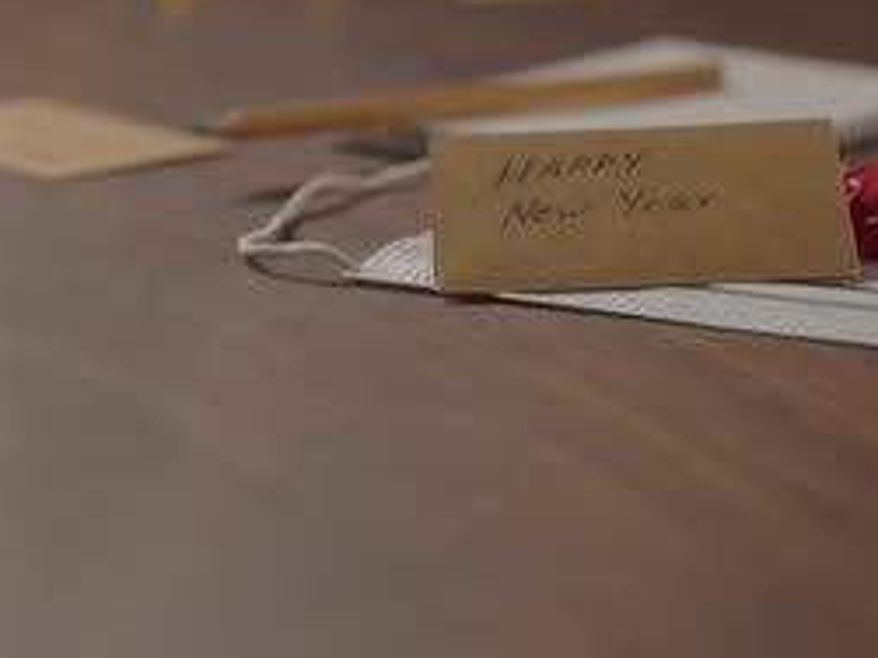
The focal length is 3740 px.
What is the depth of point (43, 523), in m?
0.665
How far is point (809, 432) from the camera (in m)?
0.711
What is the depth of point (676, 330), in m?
0.764
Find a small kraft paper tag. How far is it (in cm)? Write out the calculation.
Position in the image: (638, 208)
Edges: (432, 215), (844, 201)
Span in pixels = √((844 - 432)² + (215 - 201)²) = 412 px
Real span ≈ 8.8 cm
Depth = focal length × real span / span in pixels = 3740 × 8.8 / 412 = 79.9 cm
